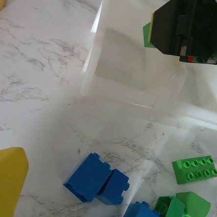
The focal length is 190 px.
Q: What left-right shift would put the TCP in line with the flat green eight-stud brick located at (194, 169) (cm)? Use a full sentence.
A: The lateral shift required before the jaws line up with the flat green eight-stud brick located at (194, 169) is 10.2 centimetres right.
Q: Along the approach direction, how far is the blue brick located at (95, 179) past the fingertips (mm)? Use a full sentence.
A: Only counting the approach direction, the blue brick located at (95, 179) is forward of the fingertip plane by 63 millimetres.
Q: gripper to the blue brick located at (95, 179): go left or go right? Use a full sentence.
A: Relative to the end effector, the blue brick located at (95, 179) falls on the left.
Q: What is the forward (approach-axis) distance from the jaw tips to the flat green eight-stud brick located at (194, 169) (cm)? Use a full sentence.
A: In the gripper's forward direction, the gap from the tips to the flat green eight-stud brick located at (194, 169) measures 11.8 centimetres.
